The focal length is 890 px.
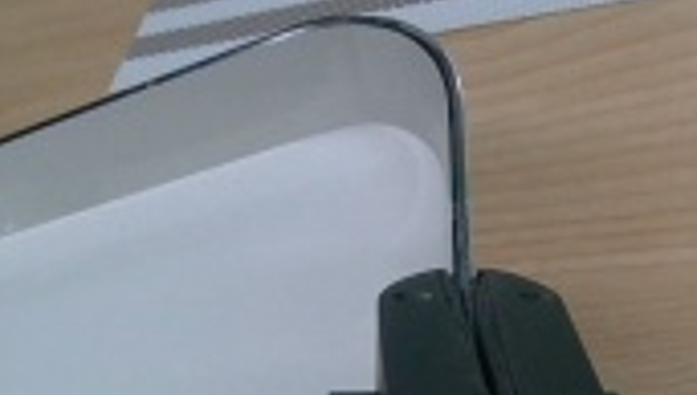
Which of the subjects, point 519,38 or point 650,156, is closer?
point 650,156

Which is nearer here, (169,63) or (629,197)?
(629,197)

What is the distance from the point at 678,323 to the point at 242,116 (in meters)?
0.102

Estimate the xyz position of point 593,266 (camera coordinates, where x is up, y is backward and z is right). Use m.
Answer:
(-0.013, -0.167, 0.047)

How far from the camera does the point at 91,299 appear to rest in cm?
20.0

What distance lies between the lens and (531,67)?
8.36 inches

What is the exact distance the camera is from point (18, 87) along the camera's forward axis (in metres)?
0.297

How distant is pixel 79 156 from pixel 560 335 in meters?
0.152

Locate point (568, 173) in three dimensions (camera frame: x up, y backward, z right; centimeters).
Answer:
(0.5, -18.6, 4.6)

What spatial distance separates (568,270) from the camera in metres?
0.169

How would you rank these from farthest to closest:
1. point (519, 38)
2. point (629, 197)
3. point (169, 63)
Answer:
point (169, 63) > point (519, 38) > point (629, 197)

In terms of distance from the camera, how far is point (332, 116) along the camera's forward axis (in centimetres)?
19.5

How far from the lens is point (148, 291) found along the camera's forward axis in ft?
0.638

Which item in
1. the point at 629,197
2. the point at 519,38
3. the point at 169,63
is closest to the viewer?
the point at 629,197

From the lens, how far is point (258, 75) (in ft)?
0.636

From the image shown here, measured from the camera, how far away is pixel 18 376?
19.5 centimetres

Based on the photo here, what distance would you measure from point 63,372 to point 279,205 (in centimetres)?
5.9

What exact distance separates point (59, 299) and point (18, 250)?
2.4 centimetres

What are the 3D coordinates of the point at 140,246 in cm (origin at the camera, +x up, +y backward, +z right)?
(-1.1, -20.4, -4.7)

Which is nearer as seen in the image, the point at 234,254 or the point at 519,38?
the point at 234,254

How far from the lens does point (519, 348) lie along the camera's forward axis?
8.6 centimetres

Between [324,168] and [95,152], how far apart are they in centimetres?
5.7

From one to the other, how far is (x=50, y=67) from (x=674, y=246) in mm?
212
